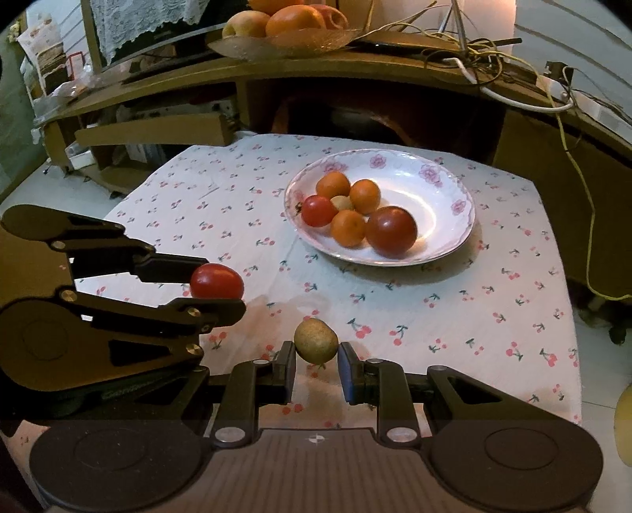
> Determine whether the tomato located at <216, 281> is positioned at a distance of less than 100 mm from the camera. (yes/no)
No.
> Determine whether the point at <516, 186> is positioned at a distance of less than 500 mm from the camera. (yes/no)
Yes.
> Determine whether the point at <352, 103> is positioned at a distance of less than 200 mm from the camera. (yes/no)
No.
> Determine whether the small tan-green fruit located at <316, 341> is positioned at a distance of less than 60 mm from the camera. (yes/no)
No.
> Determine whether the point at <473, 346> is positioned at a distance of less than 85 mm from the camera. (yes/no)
No.
